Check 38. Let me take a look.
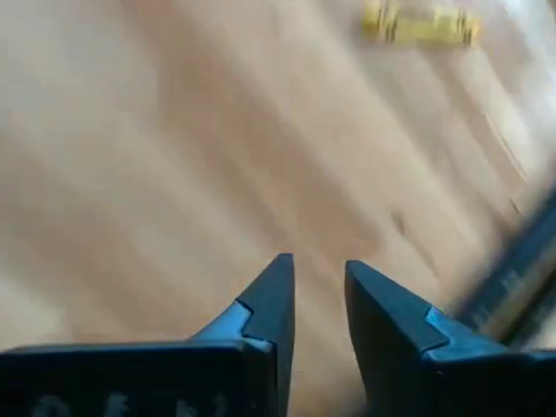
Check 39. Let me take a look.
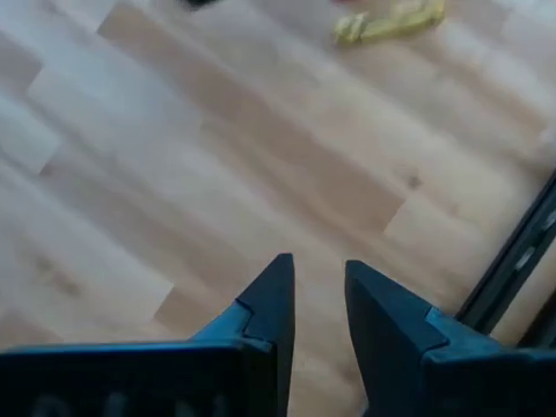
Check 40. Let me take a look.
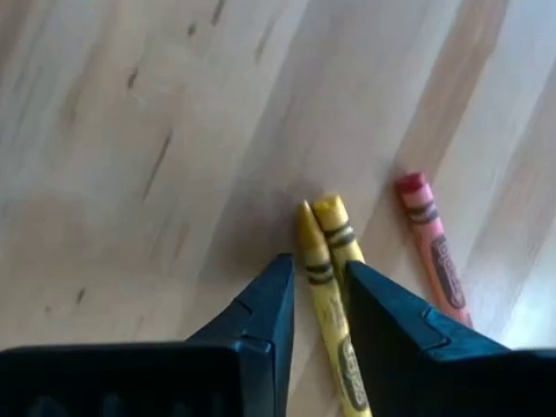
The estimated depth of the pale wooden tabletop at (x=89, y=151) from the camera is 94 millimetres.
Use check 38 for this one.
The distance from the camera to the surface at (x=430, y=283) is 281 millimetres.
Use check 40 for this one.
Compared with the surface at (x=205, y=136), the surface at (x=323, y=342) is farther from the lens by 21 millimetres.
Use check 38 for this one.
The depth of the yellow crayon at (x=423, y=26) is 247 millimetres.
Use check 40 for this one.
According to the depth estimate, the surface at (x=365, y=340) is 86 millimetres from the camera.
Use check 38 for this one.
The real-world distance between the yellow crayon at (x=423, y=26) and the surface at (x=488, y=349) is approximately 245 millimetres.
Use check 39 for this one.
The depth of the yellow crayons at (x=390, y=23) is 305 millimetres.
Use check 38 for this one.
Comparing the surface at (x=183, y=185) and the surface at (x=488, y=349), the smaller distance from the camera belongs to the surface at (x=488, y=349).
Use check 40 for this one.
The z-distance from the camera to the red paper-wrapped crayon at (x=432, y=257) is 125 millimetres.
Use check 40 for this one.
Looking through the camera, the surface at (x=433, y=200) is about 124 millimetres away.
